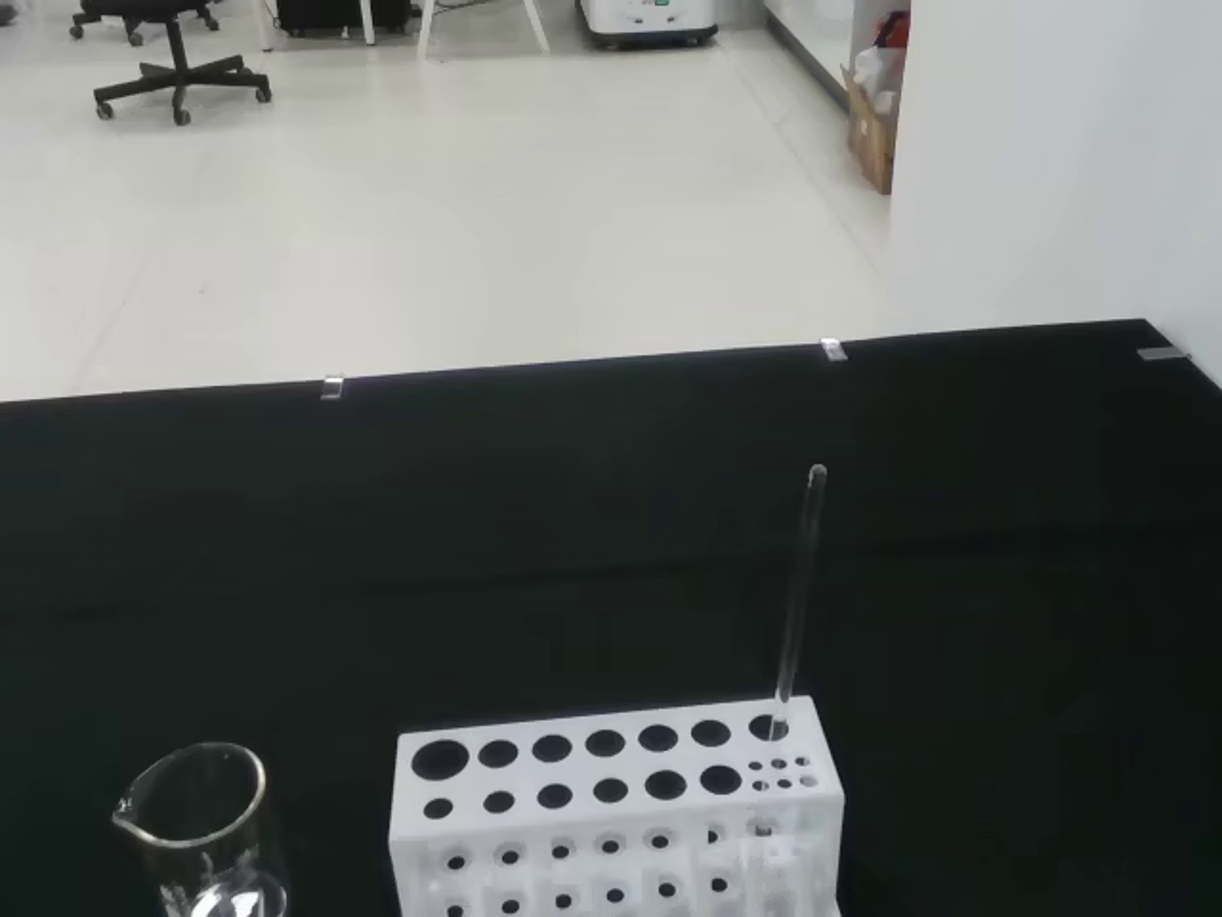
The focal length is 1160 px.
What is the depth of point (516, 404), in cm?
110.4
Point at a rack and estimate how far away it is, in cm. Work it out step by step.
Location: (611, 820)
Edge pixels: (392, 807), (841, 807)
Size in pixels = 841 - 392 = 449 px
Physical size ≈ 22.8 cm
Distance from the camera = focal length · physical size / size in pixels = 1160 · 22.8 / 449 = 58.9 cm
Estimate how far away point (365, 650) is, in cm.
82.0
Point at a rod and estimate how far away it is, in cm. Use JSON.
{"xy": [795, 593], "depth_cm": 59.5}
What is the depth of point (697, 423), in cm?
106.6
